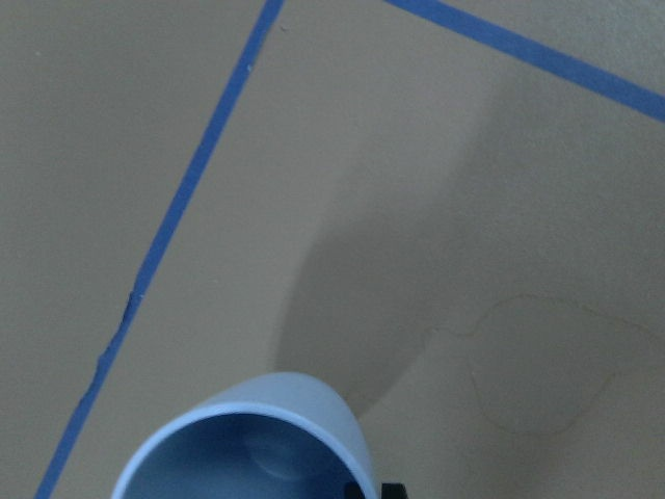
From the camera's point of view, which is nearer: the point at (x=76, y=236) or the point at (x=639, y=47)?
Options: the point at (x=76, y=236) | the point at (x=639, y=47)
the point at (x=639, y=47)
distance the point at (x=225, y=115) and the point at (x=639, y=47)
Options: 40.5 centimeters | 20.5 centimeters | 10.3 centimeters
20.5 centimeters
Now find how far the point at (x=94, y=83) is from the point at (x=380, y=278).
Options: 20.8 centimeters | 9.8 centimeters | 4.6 centimeters
20.8 centimeters
Estimate depth: the point at (x=225, y=115).
Options: 56.6 centimeters | 26.6 centimeters | 12.5 centimeters
26.6 centimeters
